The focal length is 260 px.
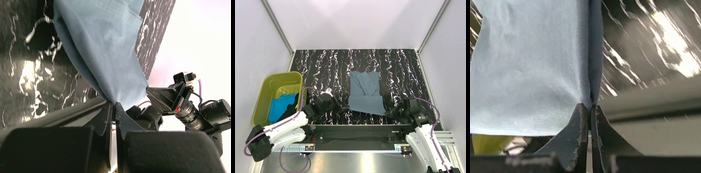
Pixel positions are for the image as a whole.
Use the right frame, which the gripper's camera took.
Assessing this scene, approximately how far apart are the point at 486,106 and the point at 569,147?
0.233 metres

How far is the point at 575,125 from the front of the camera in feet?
0.360

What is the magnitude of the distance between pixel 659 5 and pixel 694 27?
3.0cm

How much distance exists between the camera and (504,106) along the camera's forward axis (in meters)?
0.267

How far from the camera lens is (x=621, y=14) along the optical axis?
0.216 meters

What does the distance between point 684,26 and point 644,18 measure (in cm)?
3.4

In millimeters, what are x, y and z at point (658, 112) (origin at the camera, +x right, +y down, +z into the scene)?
(77, 27, 269)

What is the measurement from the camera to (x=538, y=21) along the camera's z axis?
0.240m

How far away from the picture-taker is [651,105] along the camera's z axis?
10.63 inches

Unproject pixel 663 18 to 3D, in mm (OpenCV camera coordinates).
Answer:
(59, -51, 191)

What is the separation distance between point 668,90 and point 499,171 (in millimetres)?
225

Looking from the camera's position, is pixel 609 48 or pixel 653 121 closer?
pixel 609 48

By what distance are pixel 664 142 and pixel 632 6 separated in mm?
163

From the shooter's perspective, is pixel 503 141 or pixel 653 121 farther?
pixel 503 141

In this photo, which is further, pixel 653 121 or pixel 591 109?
pixel 653 121

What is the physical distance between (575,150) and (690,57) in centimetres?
14.9

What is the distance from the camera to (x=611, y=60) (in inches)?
10.40

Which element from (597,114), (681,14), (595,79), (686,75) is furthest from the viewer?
(686,75)

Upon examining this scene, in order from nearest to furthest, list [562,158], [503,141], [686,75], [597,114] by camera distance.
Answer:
[562,158]
[597,114]
[686,75]
[503,141]

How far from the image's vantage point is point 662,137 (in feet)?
0.945

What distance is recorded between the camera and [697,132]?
0.246 m

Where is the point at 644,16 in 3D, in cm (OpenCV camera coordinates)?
(4.7, -5.6, 20.1)

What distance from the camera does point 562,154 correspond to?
0.266 feet
